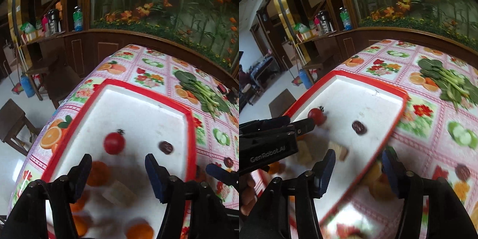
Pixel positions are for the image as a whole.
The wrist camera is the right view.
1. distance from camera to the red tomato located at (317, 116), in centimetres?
19.8 cm
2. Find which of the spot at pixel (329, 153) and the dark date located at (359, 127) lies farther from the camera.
The dark date located at (359, 127)
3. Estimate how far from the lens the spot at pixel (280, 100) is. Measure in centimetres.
83.8 cm
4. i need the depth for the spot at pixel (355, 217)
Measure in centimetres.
11.3 cm
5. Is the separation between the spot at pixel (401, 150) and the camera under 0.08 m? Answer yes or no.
No
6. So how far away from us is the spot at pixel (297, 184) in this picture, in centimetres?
6.0 cm
